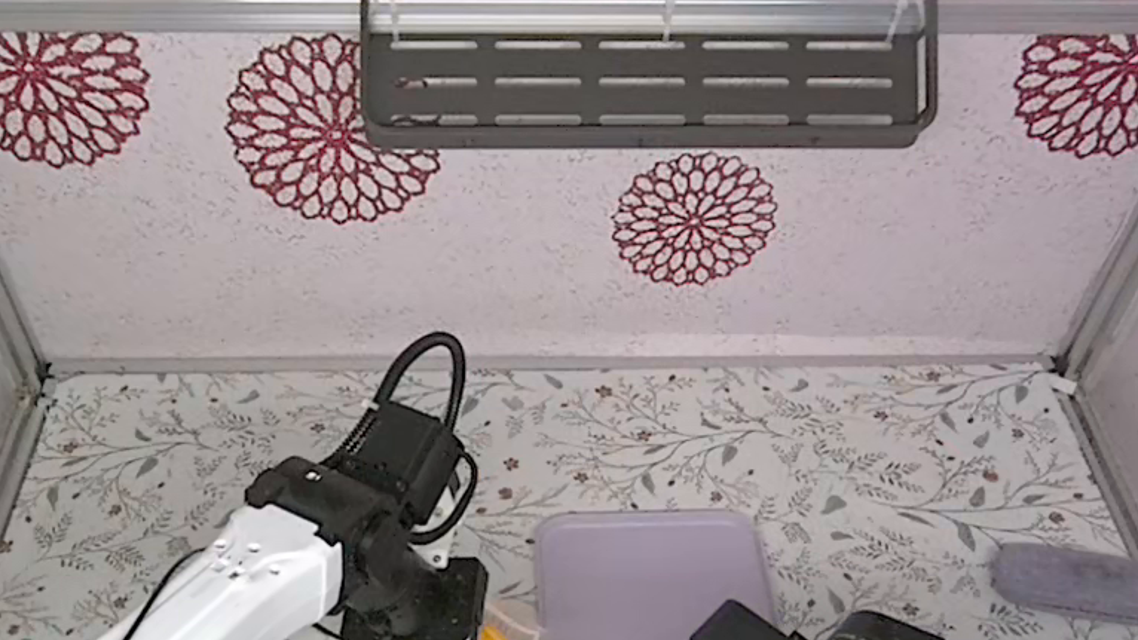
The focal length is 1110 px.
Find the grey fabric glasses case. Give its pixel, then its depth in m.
(1068, 579), 1.020 m
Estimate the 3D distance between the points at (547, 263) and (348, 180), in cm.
22.9
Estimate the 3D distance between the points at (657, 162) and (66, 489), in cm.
68.6
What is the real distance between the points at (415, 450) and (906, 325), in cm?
77.8
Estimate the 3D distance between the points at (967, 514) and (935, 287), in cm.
27.1
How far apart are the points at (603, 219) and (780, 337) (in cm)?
27.3
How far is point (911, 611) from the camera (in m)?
1.040
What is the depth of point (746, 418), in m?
1.194
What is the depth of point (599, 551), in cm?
107.2
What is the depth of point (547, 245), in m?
1.179
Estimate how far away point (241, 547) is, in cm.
58.2
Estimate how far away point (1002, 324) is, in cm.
125.6
